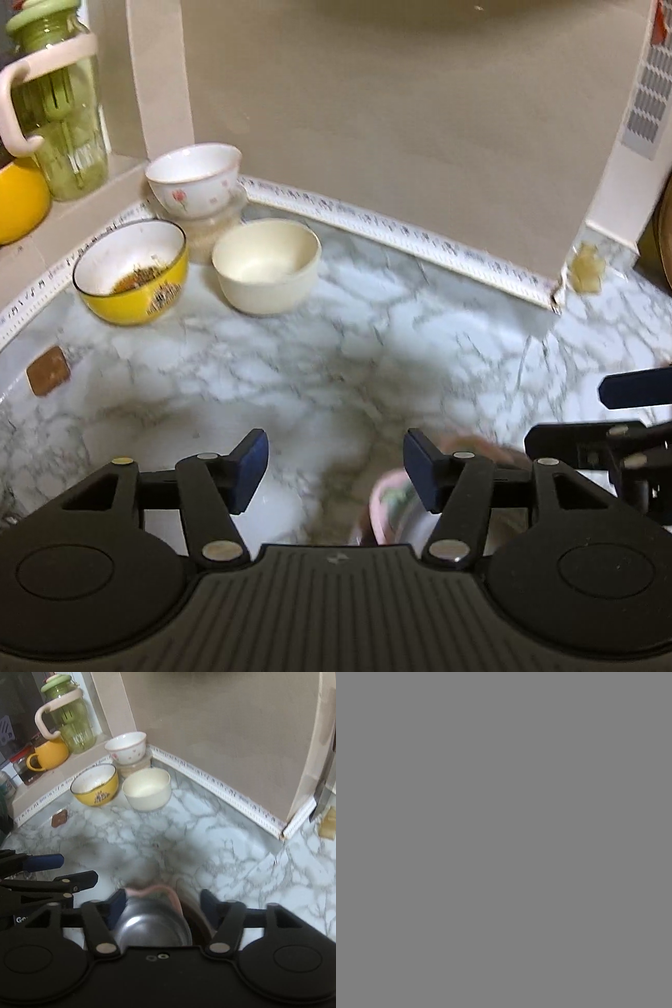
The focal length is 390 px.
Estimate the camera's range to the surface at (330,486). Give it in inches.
11.3

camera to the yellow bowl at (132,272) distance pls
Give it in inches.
16.2

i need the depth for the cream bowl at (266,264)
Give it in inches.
17.5

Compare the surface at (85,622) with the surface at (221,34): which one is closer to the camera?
surface at (85,622)

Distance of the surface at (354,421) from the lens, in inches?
12.9

